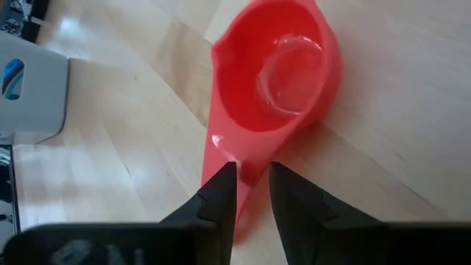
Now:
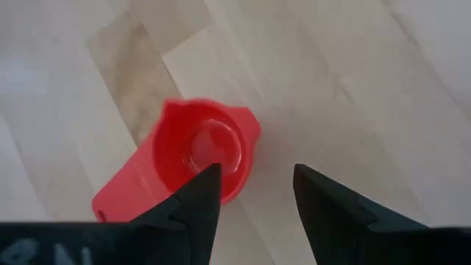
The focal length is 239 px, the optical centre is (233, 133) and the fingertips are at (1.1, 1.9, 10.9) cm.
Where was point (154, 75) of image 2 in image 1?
[202, 54]
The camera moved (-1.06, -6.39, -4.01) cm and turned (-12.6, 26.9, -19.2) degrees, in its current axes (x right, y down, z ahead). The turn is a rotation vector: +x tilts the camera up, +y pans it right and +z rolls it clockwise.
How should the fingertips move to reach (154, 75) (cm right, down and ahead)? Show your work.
In image 1: (202, 54)
Lens distortion: small
Corrected for the turn = (202, 54) rotated by (12.6, -26.9, 19.2) degrees = (110, -61)
Shift in y = -61 − 75 = -136 px
Pixels from centre = -61 − 133 = -194 px
Depth = (focal length × move down − pixels from centre × move ahead) / shift = (239 × (-6.39) − (-194) × (-4.01)) / (-136) = (-1527.21 − 777.94) / (-136) = -2305.15 / (-136) = 16.9 cm
Right of the camera = (x − centre x) × depth / focal length = (154 − 233) × 16.9 / 239 = -5.6 cm
Down from the camera = (y − centre y) × depth / focal length = (75 − 133) × 16.9 / 239 = -4.1 cm
Offset = (right, down, depth) − fingertips = (-5.6, -4.1, 16.9) − (1.1, 1.9, 10.9) = (-6.7, -6.0, 6.0) cm
Between the fingers? no
